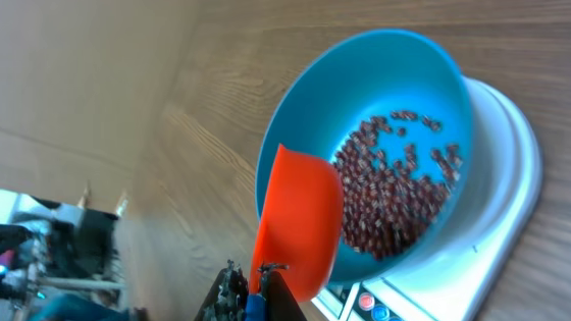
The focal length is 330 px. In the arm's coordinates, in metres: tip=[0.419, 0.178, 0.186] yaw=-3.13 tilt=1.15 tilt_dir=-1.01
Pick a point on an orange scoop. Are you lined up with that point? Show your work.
Orange scoop: pixel (298, 236)
Where the gripper would land if it went straight down: (493, 312)
Offset right in the picture ≈ -0.003 m
Offset up in the picture ≈ 0.018 m
Picture right, in the arm's axes = (cos(yaw), sin(yaw)) = (cos(-3.13), sin(-3.13)) = (-1.000, -0.012)
Picture up, in the arm's axes = (-sin(yaw), cos(yaw)) = (0.012, -1.000)
Move = offset right * picture right + offset up * picture up = -0.003 * (-1.000, -0.012) + 0.018 * (0.012, -1.000) = (0.003, -0.018) m
New position = tip + move = (0.419, 0.178) + (0.003, -0.018) = (0.422, 0.160) m
Length of the move = sqrt(0.003^2 + (-0.018)^2) = 0.018 m
Lined up (within 0.02 m)? 0.018 < 0.02, so yes
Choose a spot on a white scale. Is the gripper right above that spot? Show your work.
White scale: pixel (420, 303)
Where the gripper would land if it went straight down: (493, 312)
Offset right in the picture ≈ -0.036 m
Offset up in the picture ≈ 0.005 m
Picture right, in the arm's axes = (cos(yaw), sin(yaw)) = (cos(-3.13), sin(-3.13)) = (-1.000, -0.012)
Picture up, in the arm's axes = (-sin(yaw), cos(yaw)) = (0.012, -1.000)
Move = offset right * picture right + offset up * picture up = -0.036 * (-1.000, -0.012) + 0.005 * (0.012, -1.000) = (0.036, -0.005) m
New position = tip + move = (0.419, 0.178) + (0.036, -0.005) = (0.455, 0.173) m
Length of the move = sqrt(0.036^2 + (-0.005)^2) = 0.036 m
Lined up (within 0.02 m)? 0.036 >= 0.02, so no
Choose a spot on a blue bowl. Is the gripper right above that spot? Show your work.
Blue bowl: pixel (386, 71)
Where the gripper would land if it went straight down: (493, 312)
Offset right in the picture ≈ -0.005 m
Offset up in the picture ≈ 0.161 m
Picture right, in the arm's axes = (cos(yaw), sin(yaw)) = (cos(-3.13), sin(-3.13)) = (-1.000, -0.012)
Picture up, in the arm's axes = (-sin(yaw), cos(yaw)) = (0.012, -1.000)
Move = offset right * picture right + offset up * picture up = -0.005 * (-1.000, -0.012) + 0.161 * (0.012, -1.000) = (0.007, -0.161) m
New position = tip + move = (0.419, 0.178) + (0.007, -0.161) = (0.426, 0.017) m
Length of the move = sqrt(0.007^2 + (-0.161)^2) = 0.161 m
Lined up (within 0.02 m)? 0.161 >= 0.02, so no
